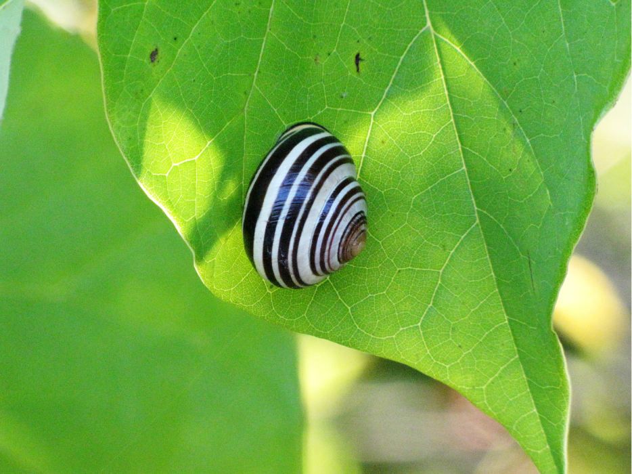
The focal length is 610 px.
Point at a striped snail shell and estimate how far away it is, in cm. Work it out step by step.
Position in the image: (304, 208)
Endpoints: (291, 287), (317, 124)
Apparent size = sqrt((317 - 291)^2 + (287 - 124)^2) = 165 px
Physical size ≈ 2.0 cm
Depth = focal length * physical size / apparent size = 610 * 2.0 / 165 = 7.4 cm
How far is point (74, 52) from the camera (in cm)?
10.0
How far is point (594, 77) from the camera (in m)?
0.067
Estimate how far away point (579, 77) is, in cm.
6.8
